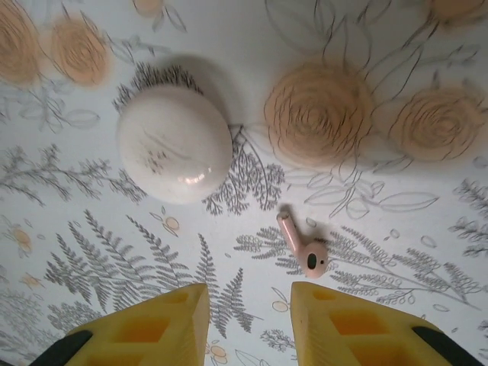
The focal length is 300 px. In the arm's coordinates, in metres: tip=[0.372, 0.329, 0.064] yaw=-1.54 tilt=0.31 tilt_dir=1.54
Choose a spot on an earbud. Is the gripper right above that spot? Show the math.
Earbud: at (310, 255)
Going straight down, the gripper lands at: (280, 219)
Offset right in the picture ≈ 0.016 m
Offset up in the picture ≈ -0.015 m
Picture right, in the arm's axes = (cos(yaw), sin(yaw)) = (cos(-1.54), sin(-1.54)) = (0.031, -1.000)
Picture up, in the arm's axes = (-sin(yaw), cos(yaw)) = (1.000, 0.031)
Move = offset right × picture right + offset up × picture up = 0.016 × (0.031, -1.000) + (-0.015) × (1.000, 0.031) = (-0.015, -0.016) m
Target = tip + move = (0.372, 0.329) + (-0.015, -0.016) = (0.357, 0.313) m
Length of the move = √((-0.015)² + (-0.016)²) = 0.022 m
Lined up (within 0.02 m)? 0.022 ≥ 0.02, so no
